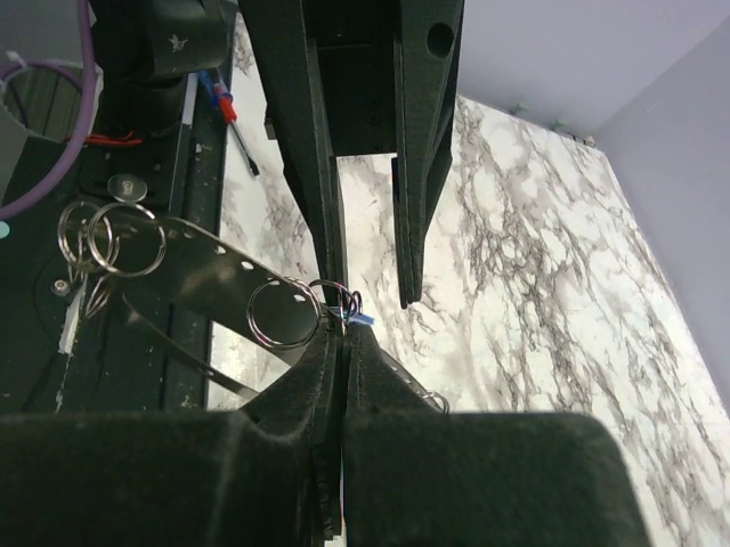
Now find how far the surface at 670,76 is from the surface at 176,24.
833 mm.
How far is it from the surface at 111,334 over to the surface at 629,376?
583 mm.
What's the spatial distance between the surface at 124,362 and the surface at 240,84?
337 mm.
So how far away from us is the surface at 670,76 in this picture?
778 mm.
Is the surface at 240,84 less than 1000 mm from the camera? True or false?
True.
